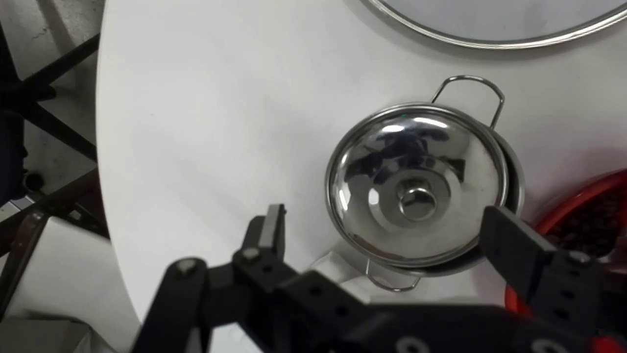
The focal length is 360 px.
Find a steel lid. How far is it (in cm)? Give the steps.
Position in the image: (417, 170)
Opposite edges: (366, 254), (462, 113)
Apparent size = √((462 - 366)² + (254 - 113)²) = 171 px
Actual size ≈ 9.1 cm
Depth = focal length · actual size / apparent size = 360 · 9.1 / 171 = 19.2 cm
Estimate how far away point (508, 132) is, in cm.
23.8
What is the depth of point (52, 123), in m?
0.970
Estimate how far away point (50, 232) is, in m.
0.503
